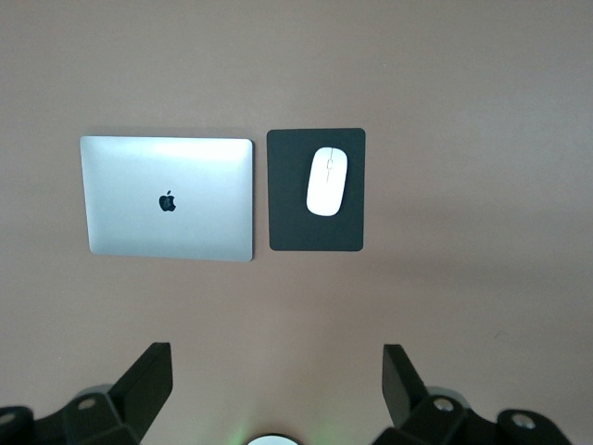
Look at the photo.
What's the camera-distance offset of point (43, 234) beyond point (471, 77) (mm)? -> 102 millimetres
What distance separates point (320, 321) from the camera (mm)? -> 660 millimetres
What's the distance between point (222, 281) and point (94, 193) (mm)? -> 276 millimetres
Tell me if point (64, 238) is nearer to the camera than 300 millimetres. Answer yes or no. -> no
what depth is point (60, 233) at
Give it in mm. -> 660 millimetres
